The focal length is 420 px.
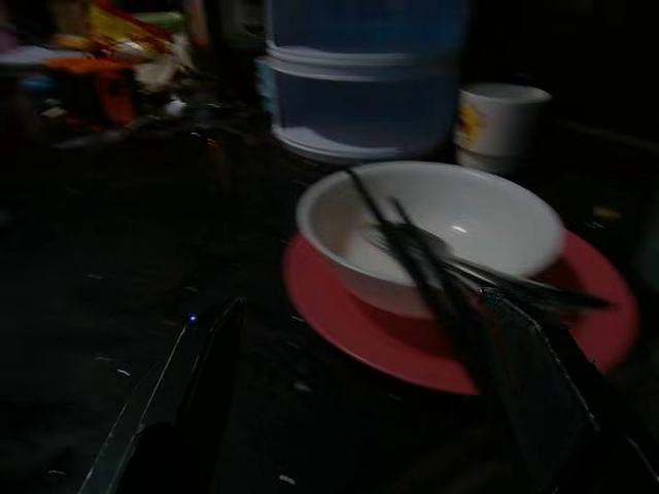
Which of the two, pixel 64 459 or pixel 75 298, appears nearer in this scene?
pixel 64 459

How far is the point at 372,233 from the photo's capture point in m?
0.32

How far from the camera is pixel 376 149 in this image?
1.576 feet

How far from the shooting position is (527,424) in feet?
0.27

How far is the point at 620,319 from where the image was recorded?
0.793ft

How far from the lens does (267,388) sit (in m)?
0.23

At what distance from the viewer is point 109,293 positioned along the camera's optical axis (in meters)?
0.31

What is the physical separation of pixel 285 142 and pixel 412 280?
1.214 ft

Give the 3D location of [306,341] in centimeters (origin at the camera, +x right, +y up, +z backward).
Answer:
(-1.5, -6.3, -25.8)

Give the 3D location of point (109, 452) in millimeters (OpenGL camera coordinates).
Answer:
(-33, -32, -62)

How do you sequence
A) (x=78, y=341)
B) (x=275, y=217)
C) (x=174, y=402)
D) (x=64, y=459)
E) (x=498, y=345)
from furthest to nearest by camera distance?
(x=275, y=217) → (x=78, y=341) → (x=64, y=459) → (x=498, y=345) → (x=174, y=402)

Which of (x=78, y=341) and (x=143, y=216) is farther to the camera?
(x=143, y=216)

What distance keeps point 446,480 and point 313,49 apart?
0.44 m

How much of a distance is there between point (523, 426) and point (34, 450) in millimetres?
214

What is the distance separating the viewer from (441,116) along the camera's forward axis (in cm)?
49.5

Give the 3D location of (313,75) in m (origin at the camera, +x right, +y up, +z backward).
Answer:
(-0.019, 0.185, -0.468)

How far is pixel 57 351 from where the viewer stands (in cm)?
25.2

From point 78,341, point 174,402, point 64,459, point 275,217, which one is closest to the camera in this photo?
point 174,402

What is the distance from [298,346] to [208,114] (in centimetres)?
51.8

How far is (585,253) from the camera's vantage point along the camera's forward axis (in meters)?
0.30

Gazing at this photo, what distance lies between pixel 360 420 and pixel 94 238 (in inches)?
11.45

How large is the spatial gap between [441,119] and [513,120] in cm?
8.8

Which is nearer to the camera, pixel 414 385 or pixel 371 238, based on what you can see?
pixel 414 385
